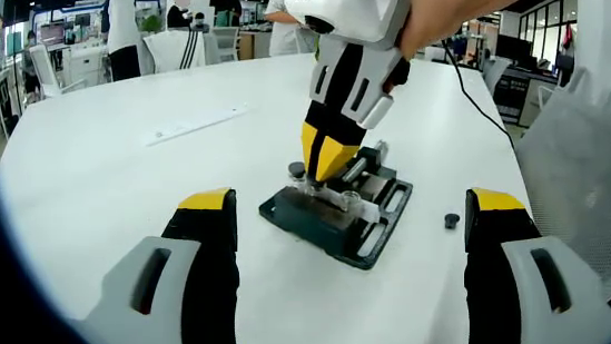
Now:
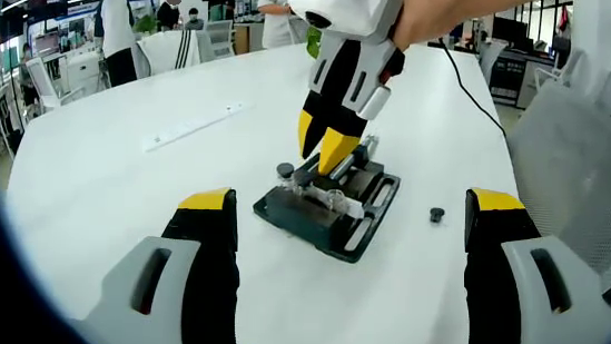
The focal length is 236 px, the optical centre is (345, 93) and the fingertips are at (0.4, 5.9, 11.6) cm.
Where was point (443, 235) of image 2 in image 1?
[456, 240]
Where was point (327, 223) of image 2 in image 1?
[341, 225]
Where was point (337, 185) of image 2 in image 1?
[351, 187]
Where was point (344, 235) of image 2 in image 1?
[357, 240]
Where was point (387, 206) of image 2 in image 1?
[400, 212]
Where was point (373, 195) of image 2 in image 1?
[386, 200]
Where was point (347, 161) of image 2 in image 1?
[360, 165]
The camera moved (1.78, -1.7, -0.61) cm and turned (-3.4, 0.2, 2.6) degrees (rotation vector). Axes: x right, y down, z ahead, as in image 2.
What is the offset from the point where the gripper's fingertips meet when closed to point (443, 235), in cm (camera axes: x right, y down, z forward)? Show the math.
Match in image 1: (456, 240)
Lens distortion: too large to triangulate
Depth by eye ≈ 22.7 cm
Right of the camera ≈ 11.7 cm
Down from the camera ≈ 17.0 cm
Offset = (right, down, depth) - fingertips = (11.7, 17.0, 22.7) - (0.4, 5.9, 11.6) = (11.3, 11.1, 11.1) cm
Is that point where the fingertips would close? no
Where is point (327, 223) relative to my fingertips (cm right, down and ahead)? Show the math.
Match in image 1: (341, 225)
Lens distortion: too large to triangulate
Depth by eye ≈ 19.8 cm
Right of the camera ≈ -1.7 cm
Down from the camera ≈ 12.2 cm
Offset = (right, down, depth) - fingertips = (-1.7, 12.2, 19.8) - (0.4, 5.9, 11.6) = (-2.1, 6.3, 8.2) cm
Is that point where the fingertips would close? no
